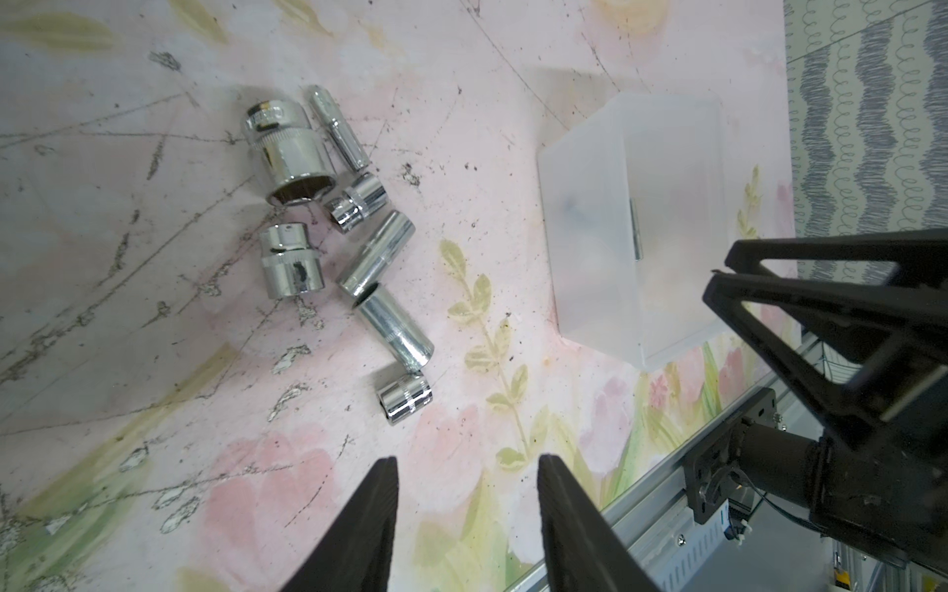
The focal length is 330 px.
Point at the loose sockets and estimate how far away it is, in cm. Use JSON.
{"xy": [376, 253], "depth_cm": 16.9}
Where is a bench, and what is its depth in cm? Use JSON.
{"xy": [128, 332], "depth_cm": 13.4}
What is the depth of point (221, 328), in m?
0.150
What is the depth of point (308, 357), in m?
0.168
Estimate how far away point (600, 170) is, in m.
0.188
